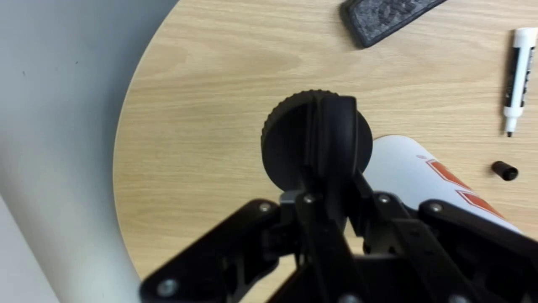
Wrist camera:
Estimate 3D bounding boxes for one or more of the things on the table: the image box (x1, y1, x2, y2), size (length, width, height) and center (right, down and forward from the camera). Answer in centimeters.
- black marker cap: [491, 161, 518, 181]; [1.8, 1.2, 3.2]; [28.0, 2.0, 36.9] cm

